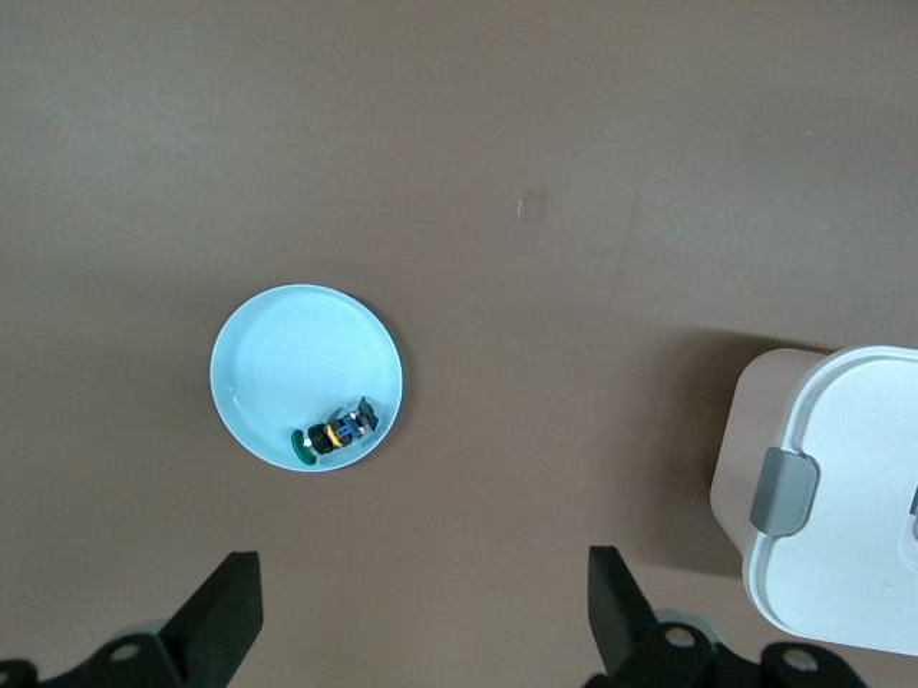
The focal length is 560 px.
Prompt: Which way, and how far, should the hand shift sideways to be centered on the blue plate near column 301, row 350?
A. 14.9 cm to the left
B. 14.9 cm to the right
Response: A

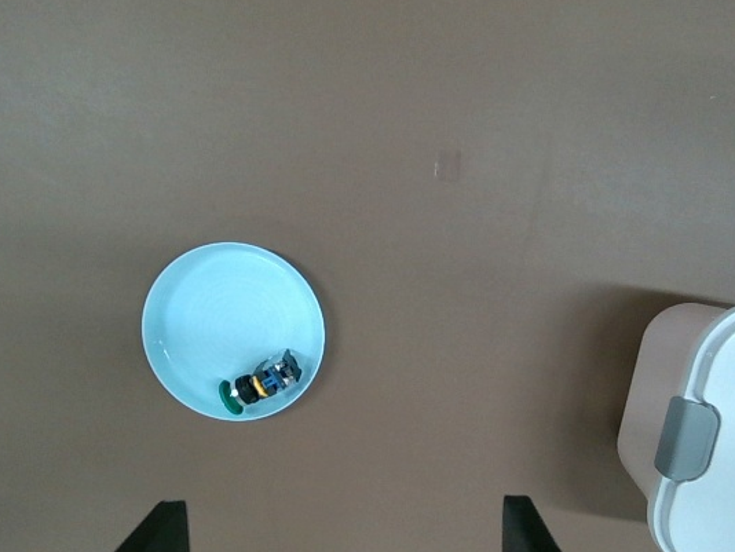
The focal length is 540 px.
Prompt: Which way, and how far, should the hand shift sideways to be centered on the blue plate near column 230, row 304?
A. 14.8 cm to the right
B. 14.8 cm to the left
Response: B

